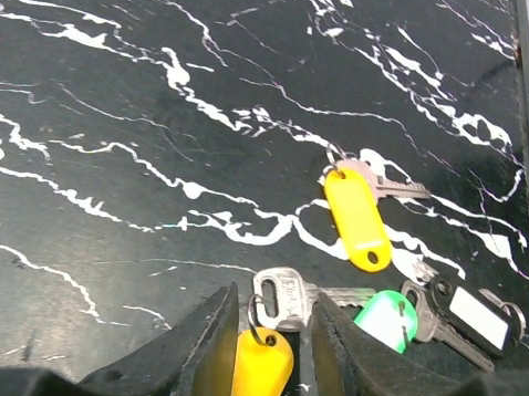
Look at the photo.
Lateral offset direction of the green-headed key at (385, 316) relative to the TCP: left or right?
Easy: right.
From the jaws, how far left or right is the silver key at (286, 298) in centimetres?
Maybe 0.6cm right.
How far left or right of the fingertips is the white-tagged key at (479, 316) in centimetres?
Roughly 9.1cm right for the white-tagged key at (479, 316).
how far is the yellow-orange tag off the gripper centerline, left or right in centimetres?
That's 0.4cm left.
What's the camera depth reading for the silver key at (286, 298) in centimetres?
I'd say 15.9cm.
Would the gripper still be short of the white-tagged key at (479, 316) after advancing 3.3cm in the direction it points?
Nope.
